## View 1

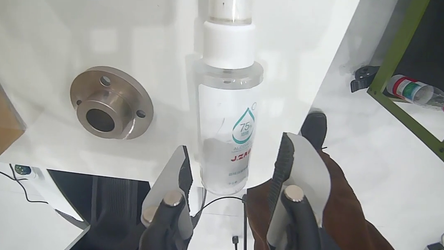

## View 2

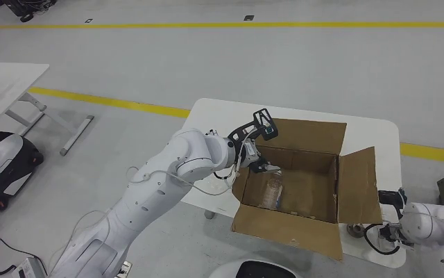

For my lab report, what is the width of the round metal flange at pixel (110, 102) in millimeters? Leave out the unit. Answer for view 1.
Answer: 57
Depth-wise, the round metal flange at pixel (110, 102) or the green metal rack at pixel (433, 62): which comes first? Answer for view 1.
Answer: round metal flange
